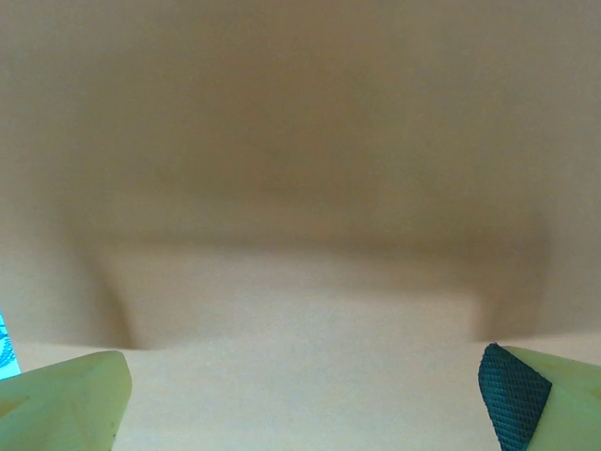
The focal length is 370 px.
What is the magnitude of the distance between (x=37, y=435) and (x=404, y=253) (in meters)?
0.082

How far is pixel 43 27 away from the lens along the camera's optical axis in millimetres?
72

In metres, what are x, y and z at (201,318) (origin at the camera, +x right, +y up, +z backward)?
(-0.027, -0.025, -0.098)

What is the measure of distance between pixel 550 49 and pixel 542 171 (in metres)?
0.026

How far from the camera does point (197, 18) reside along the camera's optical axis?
7.2cm

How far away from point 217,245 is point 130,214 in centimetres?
2.2

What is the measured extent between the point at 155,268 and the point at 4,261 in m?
0.038

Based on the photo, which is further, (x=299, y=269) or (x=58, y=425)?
(x=299, y=269)

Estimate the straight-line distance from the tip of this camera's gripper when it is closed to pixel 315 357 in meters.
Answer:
0.011

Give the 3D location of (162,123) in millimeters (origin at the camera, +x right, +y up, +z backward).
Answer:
(-30, 22, -79)

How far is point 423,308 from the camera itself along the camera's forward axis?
3.85 inches

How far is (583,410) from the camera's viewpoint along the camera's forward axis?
0.062m

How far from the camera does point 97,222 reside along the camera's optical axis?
0.287 feet

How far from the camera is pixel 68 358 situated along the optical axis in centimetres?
10.3

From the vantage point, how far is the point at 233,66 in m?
0.075

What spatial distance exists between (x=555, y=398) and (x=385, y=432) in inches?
2.41

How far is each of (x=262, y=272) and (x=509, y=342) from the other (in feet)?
0.237

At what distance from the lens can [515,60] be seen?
0.247 ft

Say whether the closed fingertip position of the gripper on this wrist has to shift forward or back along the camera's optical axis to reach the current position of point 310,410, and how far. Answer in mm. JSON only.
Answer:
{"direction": "forward", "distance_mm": 18}

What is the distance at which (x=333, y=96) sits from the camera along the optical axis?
0.254 ft

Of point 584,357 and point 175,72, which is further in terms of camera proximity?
point 584,357

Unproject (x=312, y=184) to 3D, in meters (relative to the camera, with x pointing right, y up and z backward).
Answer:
(0.002, 0.009, -0.085)

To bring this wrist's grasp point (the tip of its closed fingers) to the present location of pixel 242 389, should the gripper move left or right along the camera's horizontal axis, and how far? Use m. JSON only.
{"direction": "left", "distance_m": 0.019}

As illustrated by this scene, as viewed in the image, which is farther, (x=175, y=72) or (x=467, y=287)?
(x=467, y=287)

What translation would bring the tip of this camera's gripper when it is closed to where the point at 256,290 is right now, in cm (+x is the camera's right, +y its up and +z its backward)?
(-1.3, 1.9, -0.2)
